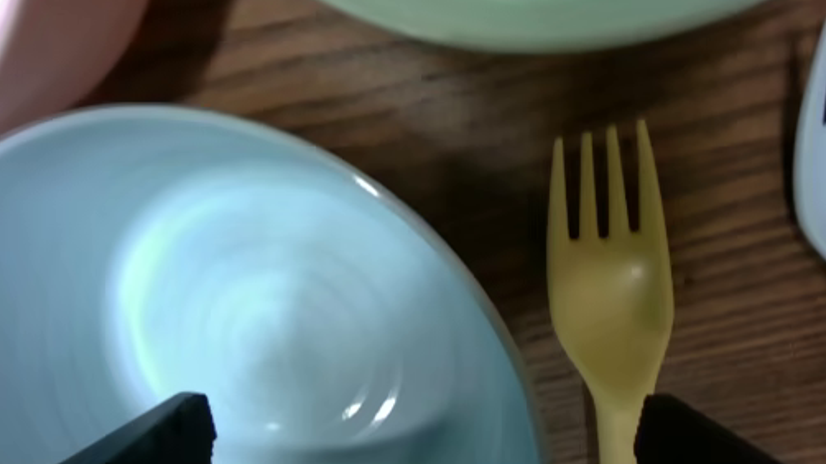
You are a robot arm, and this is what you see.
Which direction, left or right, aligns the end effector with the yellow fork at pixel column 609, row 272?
right
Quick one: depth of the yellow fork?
approximately 112 mm
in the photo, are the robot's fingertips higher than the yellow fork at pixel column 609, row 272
no
